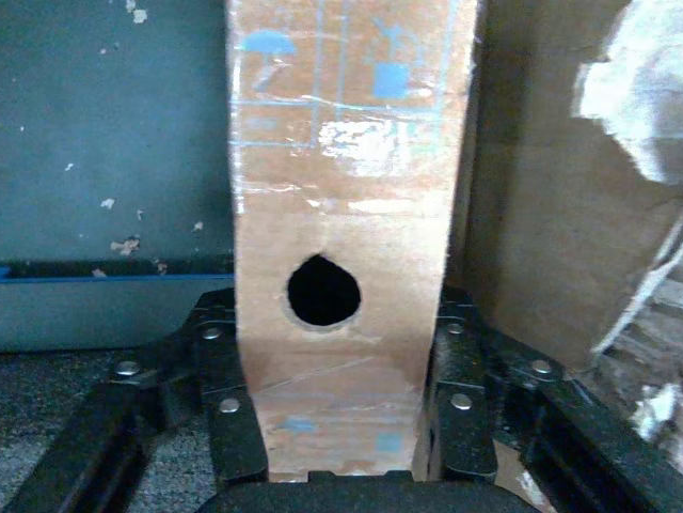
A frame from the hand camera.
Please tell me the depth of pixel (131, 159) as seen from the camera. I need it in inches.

Close to 9.7 in.

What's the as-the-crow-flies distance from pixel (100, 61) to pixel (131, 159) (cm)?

~5.1 cm

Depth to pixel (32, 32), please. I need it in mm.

That's 222 mm.

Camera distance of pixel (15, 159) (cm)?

It's 23.6 cm away.

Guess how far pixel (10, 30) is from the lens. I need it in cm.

Depth: 22.1 cm.

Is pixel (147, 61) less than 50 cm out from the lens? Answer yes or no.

Yes

